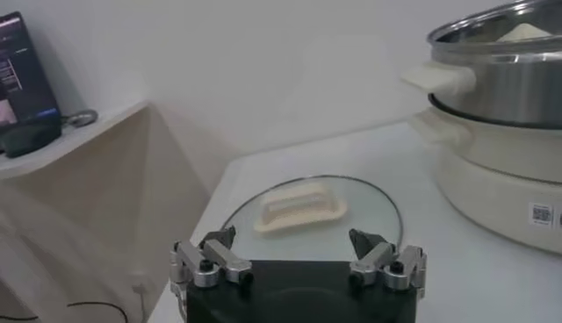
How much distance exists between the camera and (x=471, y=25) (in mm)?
388

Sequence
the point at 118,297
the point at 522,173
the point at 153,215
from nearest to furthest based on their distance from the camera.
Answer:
the point at 522,173
the point at 153,215
the point at 118,297

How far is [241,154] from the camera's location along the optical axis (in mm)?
756

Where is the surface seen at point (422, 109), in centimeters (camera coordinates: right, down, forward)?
(32.0, -12.3, 65.6)

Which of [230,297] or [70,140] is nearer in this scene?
[230,297]

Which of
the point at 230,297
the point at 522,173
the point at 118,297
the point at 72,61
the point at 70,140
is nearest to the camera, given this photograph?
the point at 230,297

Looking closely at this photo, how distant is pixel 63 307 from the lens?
106.7 cm

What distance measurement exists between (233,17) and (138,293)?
39.68 inches

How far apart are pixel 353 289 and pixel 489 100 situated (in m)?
0.23

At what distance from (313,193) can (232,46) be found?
41.8 centimetres

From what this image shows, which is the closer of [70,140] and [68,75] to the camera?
[70,140]

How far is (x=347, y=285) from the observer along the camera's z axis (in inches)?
5.64

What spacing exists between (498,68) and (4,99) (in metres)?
1.00

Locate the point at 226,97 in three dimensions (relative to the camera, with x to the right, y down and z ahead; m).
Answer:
(-0.136, -0.157, 0.695)

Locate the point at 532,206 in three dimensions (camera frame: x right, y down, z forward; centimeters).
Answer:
(24.4, 4.2, 27.9)

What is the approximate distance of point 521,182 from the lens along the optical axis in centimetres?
27.7

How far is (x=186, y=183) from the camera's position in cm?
82.0

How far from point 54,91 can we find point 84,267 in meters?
0.64

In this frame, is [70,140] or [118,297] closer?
[70,140]

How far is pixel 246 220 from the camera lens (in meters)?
0.49

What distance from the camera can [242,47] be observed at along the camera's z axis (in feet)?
2.10

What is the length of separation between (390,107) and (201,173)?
51.6cm

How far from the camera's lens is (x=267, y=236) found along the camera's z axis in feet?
1.44
